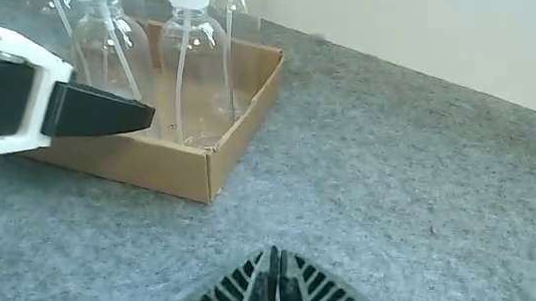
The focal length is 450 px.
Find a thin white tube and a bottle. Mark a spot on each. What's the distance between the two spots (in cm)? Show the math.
Thin white tube: pixel (104, 7), depth ≈ 24.9 cm
Bottle: pixel (198, 111), depth ≈ 30.3 cm
Difference in the image plane ≈ 6.3 cm
Depth difference = 30.3 - 24.9 = 5.4 cm
Distance = sqrt(difference in the image plane^2 + depth difference^2) = sqrt(6.3^2 + 5.4^2) = 8.3 cm
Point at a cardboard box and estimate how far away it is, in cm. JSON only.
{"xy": [185, 171], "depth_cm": 27.0}
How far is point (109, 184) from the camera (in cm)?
28.8
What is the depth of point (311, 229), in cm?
27.7
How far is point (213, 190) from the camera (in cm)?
28.1
